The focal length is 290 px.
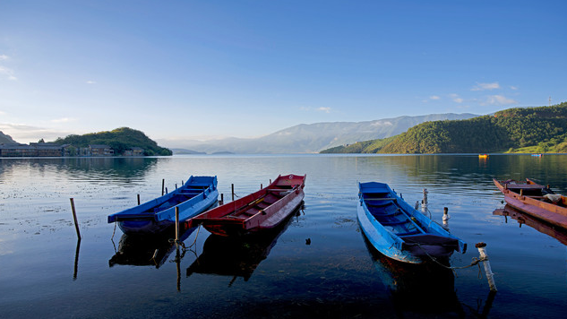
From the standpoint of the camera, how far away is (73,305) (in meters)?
10.2

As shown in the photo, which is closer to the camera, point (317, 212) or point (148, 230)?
point (148, 230)

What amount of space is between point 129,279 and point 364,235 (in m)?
12.6

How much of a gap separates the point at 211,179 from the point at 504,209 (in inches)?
1077

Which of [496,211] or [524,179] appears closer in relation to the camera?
[496,211]

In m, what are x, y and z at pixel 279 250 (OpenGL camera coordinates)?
(-0.18, -4.81, -15.51)

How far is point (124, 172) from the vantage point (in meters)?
67.4

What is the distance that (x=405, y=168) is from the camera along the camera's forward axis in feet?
250

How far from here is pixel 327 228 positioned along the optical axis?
65.0 feet

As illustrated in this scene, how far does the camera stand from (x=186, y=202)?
21.3 meters

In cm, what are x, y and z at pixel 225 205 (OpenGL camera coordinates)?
(-364, -290, -1840)

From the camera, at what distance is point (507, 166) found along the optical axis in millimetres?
78576

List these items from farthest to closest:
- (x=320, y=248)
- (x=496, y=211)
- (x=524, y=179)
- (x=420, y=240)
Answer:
(x=524, y=179) > (x=496, y=211) > (x=320, y=248) > (x=420, y=240)

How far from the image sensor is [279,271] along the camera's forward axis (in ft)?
41.8

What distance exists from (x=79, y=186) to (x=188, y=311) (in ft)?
135

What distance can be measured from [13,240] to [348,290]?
765 inches

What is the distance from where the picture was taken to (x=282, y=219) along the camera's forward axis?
1995 cm

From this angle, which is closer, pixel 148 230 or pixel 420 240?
pixel 420 240

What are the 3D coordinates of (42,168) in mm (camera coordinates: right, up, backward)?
(-62442, -2488, -76301)

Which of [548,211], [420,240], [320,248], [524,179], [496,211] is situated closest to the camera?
[420,240]

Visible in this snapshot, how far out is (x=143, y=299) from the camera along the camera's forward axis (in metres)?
10.5

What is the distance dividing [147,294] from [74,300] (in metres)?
2.42

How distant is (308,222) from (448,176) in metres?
41.3
